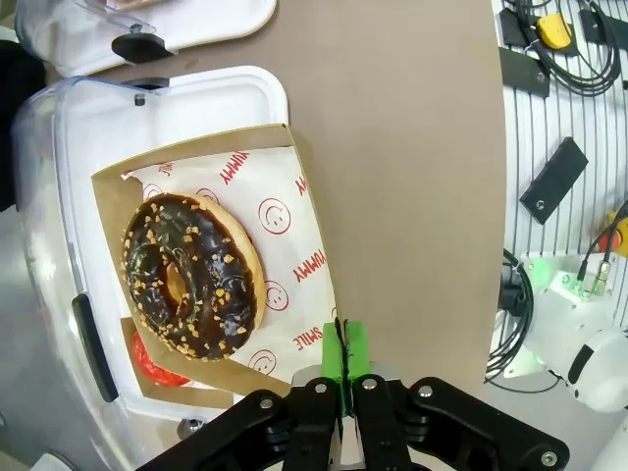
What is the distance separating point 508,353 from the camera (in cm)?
52.6

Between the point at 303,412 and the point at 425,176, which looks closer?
the point at 303,412

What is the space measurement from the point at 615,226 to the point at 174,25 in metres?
0.725

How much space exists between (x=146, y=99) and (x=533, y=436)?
43.5 centimetres

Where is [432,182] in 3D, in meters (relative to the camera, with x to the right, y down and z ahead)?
(0.131, -0.064, 0.372)

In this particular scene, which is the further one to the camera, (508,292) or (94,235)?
(508,292)

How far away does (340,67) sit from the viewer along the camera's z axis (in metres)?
0.349

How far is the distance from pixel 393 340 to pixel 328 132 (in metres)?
0.257

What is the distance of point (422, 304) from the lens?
0.407 m

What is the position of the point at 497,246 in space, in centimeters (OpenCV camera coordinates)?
(22.0, 0.7, 38.4)

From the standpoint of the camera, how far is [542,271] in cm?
51.4

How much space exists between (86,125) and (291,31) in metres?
0.279

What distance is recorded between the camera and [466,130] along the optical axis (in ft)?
1.166

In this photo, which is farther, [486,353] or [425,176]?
[486,353]

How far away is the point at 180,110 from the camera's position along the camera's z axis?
14.18 inches

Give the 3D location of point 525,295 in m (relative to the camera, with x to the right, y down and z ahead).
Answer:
(0.348, 0.090, 0.507)

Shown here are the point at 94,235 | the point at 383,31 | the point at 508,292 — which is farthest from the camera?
the point at 508,292

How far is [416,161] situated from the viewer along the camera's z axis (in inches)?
14.49

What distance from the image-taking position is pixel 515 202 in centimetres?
50.8

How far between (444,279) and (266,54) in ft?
1.067

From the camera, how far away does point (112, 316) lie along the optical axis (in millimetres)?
432

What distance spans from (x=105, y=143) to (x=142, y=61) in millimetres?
111

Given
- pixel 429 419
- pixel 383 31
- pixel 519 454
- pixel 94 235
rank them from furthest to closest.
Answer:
1. pixel 94 235
2. pixel 383 31
3. pixel 429 419
4. pixel 519 454
